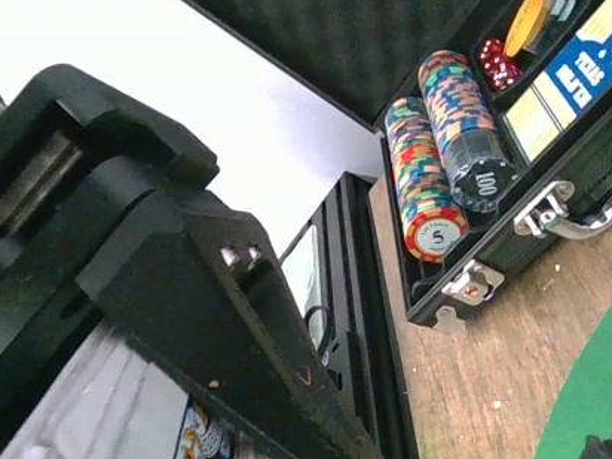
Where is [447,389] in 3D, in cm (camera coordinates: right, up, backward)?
(8.5, -9.6, -33.7)

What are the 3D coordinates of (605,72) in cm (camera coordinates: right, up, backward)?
(14.5, 7.6, -27.4)

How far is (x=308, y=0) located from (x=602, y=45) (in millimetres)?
239

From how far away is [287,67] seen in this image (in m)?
0.482

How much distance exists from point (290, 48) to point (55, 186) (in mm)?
397

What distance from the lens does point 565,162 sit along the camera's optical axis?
259 millimetres

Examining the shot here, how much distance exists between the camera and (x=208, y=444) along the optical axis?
0.096 m

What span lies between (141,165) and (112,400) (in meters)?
0.042

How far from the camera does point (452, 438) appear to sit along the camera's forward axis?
316mm

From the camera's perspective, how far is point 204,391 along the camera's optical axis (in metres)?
0.101

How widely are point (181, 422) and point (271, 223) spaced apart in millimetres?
578

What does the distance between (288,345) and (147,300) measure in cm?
4.7

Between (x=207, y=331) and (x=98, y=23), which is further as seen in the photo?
(x=98, y=23)

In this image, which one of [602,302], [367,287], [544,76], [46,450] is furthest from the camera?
[367,287]

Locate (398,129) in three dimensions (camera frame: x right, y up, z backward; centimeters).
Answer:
(6.8, 7.2, -42.5)

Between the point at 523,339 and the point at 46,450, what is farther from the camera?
the point at 523,339

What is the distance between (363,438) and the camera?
12.6 cm

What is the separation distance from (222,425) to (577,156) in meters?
0.217

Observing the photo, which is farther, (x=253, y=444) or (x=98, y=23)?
(x=98, y=23)

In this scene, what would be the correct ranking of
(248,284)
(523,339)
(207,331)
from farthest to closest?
(523,339), (248,284), (207,331)

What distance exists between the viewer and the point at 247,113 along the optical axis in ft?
1.903

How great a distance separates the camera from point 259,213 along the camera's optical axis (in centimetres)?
66.1

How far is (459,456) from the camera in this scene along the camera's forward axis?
0.306 metres
